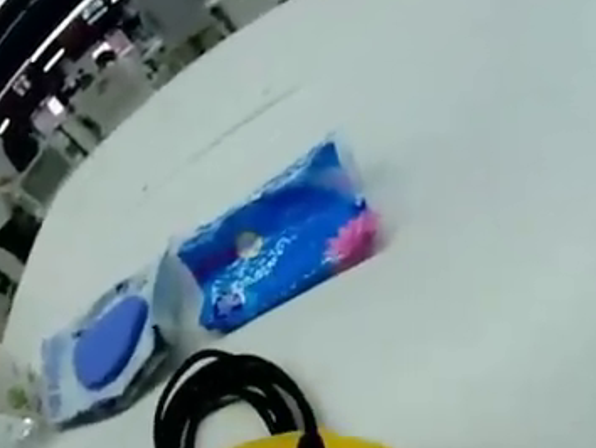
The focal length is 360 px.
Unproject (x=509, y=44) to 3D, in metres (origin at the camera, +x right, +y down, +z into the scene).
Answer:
(0.189, -0.170, 0.256)

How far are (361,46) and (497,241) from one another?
31.6cm

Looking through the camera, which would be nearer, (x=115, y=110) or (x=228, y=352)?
(x=228, y=352)

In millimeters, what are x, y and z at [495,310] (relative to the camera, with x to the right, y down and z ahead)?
(90, 37, 141)

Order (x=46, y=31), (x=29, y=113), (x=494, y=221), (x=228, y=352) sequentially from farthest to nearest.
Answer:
(x=46, y=31), (x=29, y=113), (x=228, y=352), (x=494, y=221)

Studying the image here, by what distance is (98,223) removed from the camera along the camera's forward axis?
50.3 centimetres

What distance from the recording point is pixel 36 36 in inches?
139.97

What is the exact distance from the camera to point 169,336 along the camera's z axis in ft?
0.738

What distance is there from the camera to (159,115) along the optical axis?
0.694m

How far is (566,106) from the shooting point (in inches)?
7.26

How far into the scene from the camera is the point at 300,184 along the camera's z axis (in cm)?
23.5

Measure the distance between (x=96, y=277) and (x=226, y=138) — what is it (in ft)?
0.757

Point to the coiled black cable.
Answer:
[228, 410]

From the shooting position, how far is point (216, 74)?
642 mm

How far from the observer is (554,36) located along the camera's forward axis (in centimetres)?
23.4

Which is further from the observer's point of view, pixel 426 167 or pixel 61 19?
pixel 61 19

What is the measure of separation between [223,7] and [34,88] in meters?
1.870

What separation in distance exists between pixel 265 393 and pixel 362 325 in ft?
0.199
